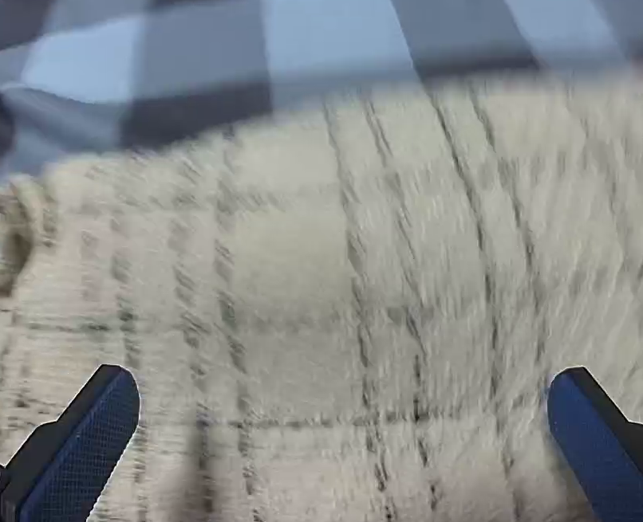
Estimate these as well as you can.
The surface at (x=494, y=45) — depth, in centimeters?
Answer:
24.3 centimeters
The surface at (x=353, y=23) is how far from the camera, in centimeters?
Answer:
24.8 centimeters
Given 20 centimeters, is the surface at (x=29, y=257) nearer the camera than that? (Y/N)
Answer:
Y
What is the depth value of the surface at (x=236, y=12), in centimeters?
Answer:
25.3 centimeters
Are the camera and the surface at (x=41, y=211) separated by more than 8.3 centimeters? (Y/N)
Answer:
Y
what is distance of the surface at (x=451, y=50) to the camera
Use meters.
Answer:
0.241 meters
